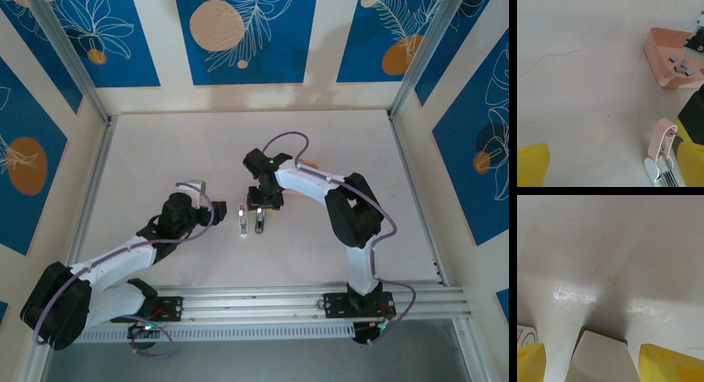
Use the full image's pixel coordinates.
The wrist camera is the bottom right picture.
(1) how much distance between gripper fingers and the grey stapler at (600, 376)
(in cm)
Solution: 2.7 centimetres.
